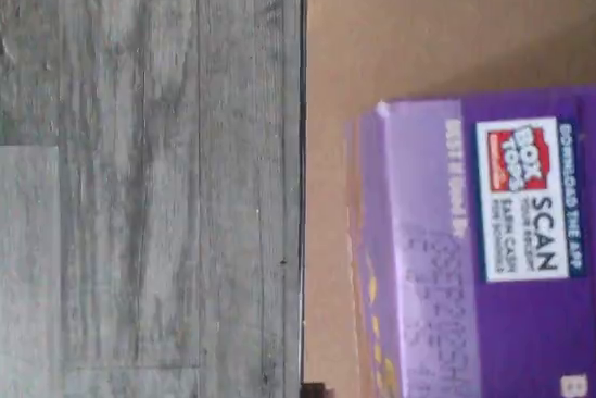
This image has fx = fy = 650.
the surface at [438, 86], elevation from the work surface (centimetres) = 0.0
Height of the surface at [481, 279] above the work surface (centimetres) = 20.5
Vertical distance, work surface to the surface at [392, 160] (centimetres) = 20.3
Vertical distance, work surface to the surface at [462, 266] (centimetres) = 20.4
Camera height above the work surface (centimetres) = 30.4
